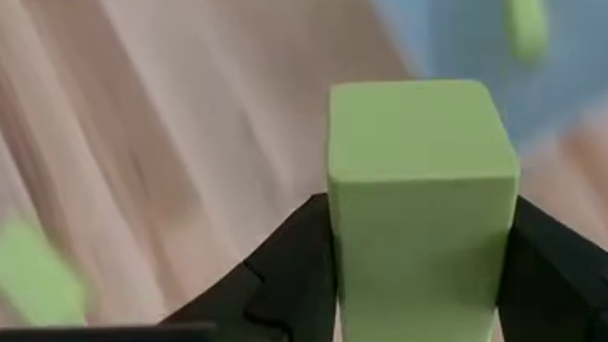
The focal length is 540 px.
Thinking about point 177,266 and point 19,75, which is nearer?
point 177,266

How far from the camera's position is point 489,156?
8.1 centimetres

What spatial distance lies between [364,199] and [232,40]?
243mm

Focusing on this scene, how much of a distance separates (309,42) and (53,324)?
0.666ft

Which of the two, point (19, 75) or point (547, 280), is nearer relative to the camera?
point (547, 280)

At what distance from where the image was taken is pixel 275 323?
6.4 centimetres

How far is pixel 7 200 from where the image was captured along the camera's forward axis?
0.328m

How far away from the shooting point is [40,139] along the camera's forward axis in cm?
32.7

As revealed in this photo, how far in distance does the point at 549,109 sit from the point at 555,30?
4.4 centimetres

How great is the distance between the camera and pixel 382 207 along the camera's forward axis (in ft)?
0.272

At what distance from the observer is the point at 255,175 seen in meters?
0.300

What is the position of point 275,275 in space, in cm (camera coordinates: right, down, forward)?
(-0.4, 1.4, 7.3)

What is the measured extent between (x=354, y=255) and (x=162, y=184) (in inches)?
9.34

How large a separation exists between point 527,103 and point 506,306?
0.209 metres

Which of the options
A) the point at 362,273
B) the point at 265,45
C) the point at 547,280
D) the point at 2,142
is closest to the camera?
the point at 547,280

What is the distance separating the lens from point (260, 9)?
0.999ft

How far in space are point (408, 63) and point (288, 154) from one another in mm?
83

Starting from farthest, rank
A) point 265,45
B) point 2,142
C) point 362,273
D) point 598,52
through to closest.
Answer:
point 2,142 → point 265,45 → point 598,52 → point 362,273

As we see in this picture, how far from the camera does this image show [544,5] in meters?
0.270

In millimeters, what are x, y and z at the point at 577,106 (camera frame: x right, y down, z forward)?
(142, -33, 263)

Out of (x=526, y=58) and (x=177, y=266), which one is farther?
(x=177, y=266)

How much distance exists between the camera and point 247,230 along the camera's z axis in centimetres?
29.9

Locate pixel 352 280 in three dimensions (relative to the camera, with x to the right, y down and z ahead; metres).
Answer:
(0.009, 0.018, 0.093)
